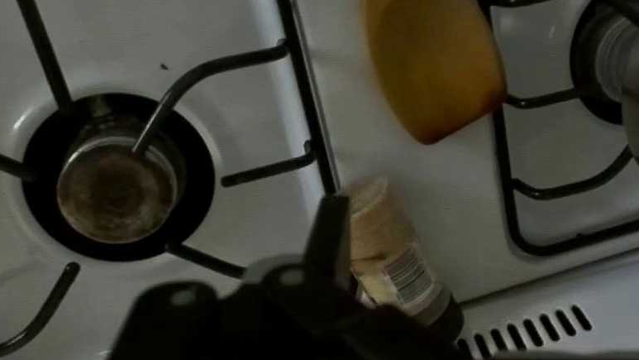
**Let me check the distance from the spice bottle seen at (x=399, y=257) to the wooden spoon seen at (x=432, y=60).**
approximately 11 centimeters

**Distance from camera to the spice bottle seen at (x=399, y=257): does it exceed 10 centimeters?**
yes

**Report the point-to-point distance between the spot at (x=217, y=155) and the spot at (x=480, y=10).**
approximately 17 centimeters

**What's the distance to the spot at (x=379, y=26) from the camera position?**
approximately 31 centimeters

